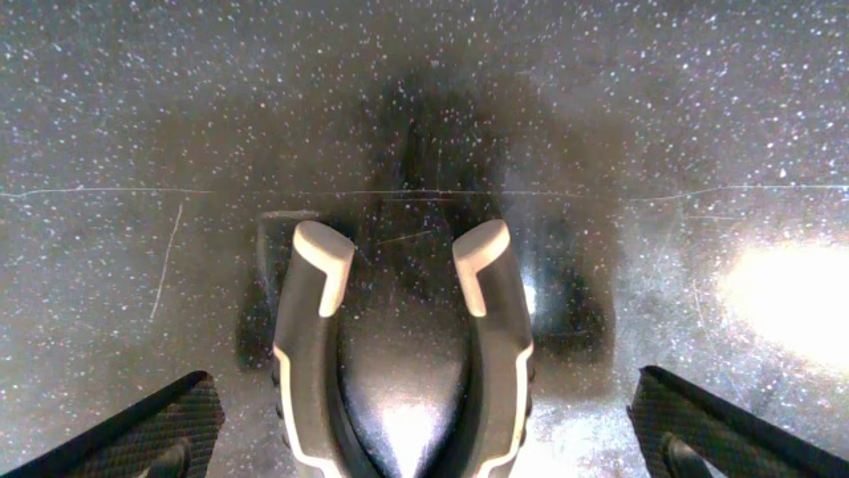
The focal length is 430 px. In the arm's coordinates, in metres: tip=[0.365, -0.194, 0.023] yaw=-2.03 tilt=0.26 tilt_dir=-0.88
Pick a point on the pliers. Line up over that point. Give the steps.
Pliers: at (320, 333)
Where the gripper would land: (414, 374)
Offset right in the image ≈ -0.020 m
Offset up in the image ≈ 0.018 m
Image right, in the arm's axes = (cos(yaw), sin(yaw)) = (cos(-2.03), sin(-2.03)) = (-0.443, -0.896)
Image up, in the arm's axes = (-sin(yaw), cos(yaw)) = (0.896, -0.443)
Move = offset right · image right + offset up · image up = -0.020 · (-0.443, -0.896) + 0.018 · (0.896, -0.443) = (0.025, 0.010) m
Target = tip + move = (0.365, -0.194) + (0.025, 0.010) = (0.390, -0.184) m
Distance to move = √(0.025² + 0.010²) = 0.027 m
Lined up already (within 0.02 m)? 0.027 ≥ 0.02, so no
